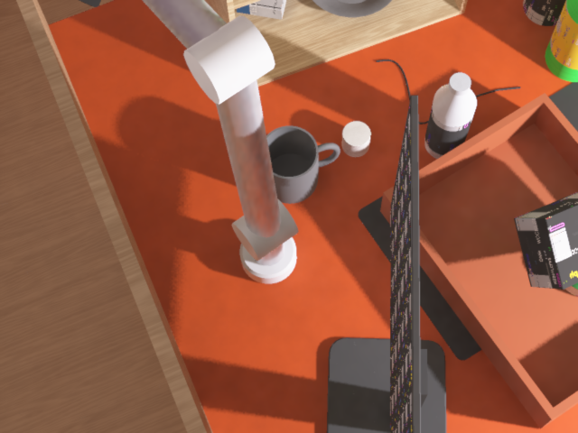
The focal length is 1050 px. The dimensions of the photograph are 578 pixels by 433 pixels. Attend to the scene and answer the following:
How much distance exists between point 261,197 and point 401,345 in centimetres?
27.2

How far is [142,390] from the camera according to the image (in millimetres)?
2473

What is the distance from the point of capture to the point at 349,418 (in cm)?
149.2

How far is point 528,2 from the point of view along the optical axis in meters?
1.703

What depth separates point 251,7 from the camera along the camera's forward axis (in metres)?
1.718

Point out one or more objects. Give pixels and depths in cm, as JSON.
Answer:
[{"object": "mug", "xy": [294, 161], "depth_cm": 164.6}]

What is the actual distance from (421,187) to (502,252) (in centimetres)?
15.7

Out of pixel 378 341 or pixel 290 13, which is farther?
pixel 290 13

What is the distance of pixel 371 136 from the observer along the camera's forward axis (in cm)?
166.3

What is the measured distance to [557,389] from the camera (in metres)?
1.506

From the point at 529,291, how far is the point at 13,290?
1.447 m

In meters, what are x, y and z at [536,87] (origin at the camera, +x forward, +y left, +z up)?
(1.688, -0.400, 0.208)

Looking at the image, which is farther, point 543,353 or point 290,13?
point 290,13

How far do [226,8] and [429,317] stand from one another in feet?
1.768

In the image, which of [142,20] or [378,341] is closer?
[378,341]

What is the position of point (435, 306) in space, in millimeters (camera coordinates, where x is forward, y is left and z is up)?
(1558, -219, -134)

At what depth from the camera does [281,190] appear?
158.1 cm

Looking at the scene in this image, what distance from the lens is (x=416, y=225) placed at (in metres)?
1.105
